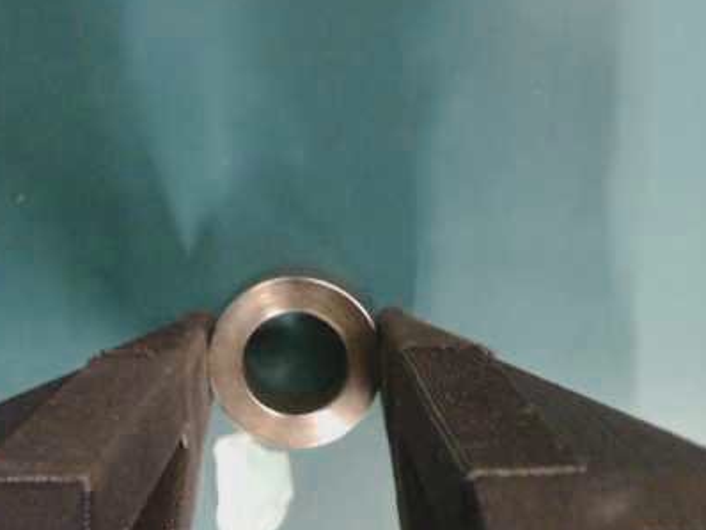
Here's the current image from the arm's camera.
Q: How distant is pixel (612, 245) from pixel (316, 149)? Measure in cm. A rough figure will do. Say it as you would aloud.
A: four centimetres
Q: Need depth of pixel (612, 245) from the camera. Measure in cm. A rough figure will do. Say it as you would aloud.
A: sixteen centimetres
Q: depth of pixel (204, 160)
Measure in cm. A rough figure will do. Say it as you would aloud.
A: sixteen centimetres
Q: Determine whether pixel (543, 140) is positioned at a distance of less than 6 centimetres from the camera. Return a boolean.
A: false
Q: Depth to pixel (352, 433), please. Measure in cm. A rough figure will do. Say it as you would aloud.
A: sixteen centimetres
Q: How much distance separates the camera from pixel (376, 475)? Measure in cm. A rough figure will do. Say it as you would aloud.
A: seventeen centimetres
Q: Estimate the camera's range to pixel (316, 149). Measure in cm. A rough figure will do. Say it as you would aloud.
A: sixteen centimetres
